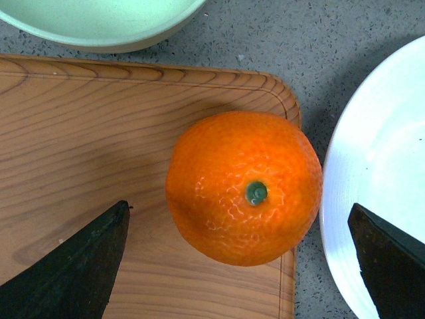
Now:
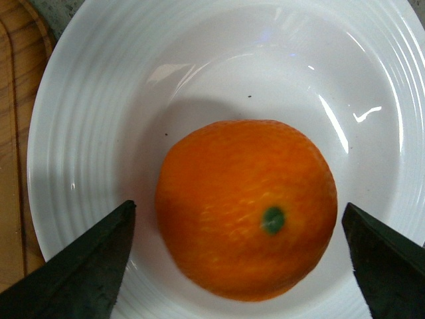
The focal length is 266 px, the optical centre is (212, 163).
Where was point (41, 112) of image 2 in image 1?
[329, 162]
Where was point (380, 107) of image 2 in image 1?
out of view
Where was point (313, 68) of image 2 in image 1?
out of view
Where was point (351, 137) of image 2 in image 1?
out of view
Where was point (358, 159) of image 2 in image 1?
out of view
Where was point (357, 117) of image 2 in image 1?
out of view
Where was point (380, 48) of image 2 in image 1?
out of view
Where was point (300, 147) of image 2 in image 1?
moved
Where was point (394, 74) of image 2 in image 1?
out of view
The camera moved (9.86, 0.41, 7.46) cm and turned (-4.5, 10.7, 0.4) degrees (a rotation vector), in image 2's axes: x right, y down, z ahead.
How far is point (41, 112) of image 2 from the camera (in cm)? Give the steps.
In image 1: (329, 162)
Lens distortion: small
Corrected for the turn = (329, 162) rotated by (4.5, -10.7, -0.4) degrees = (274, 141)
Disparity in x = 274 - 41 = 233 px
Pixels from centre = 274 - 212 = 62 px
Depth = (focal length × move right - pixels from centre × move ahead) / disparity = (266 × 9.86 - 62 × 7.46) / 233 = (2622.76 - 462.52) / 233 = 2160.24 / 233 = 9.3 cm
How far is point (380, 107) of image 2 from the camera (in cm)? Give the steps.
In image 1: out of view, so can't triangulate
Depth by eye ≈ 15.6 cm
